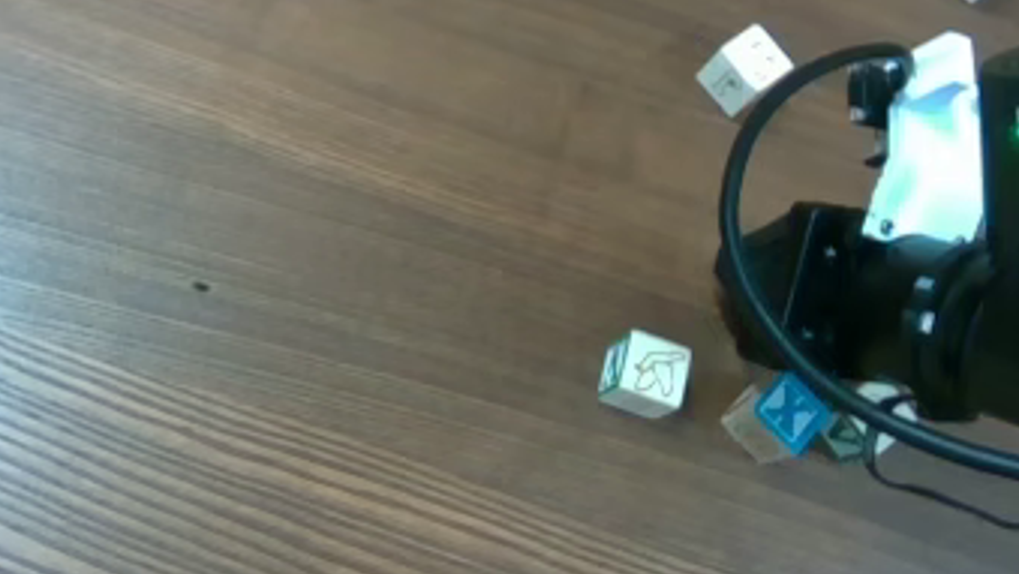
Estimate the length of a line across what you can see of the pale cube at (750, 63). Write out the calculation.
Actual size ≈ 3.9 cm
Edges: (714, 94), (775, 42)
Size in the image = √((775 − 714)² + (94 − 42)²) = 80 px
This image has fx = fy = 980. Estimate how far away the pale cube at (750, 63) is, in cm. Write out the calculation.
Distance from the camera = focal length × actual size / size in the image = 980 × 3.9 / 80 = 47.8 cm
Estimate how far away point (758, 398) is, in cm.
45.4
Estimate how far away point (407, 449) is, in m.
0.441
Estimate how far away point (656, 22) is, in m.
0.530
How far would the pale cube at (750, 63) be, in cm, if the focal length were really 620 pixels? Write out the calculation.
Distance from the camera = focal length × actual size / size in the image = 620 × 3.9 / 80 = 30.2 cm
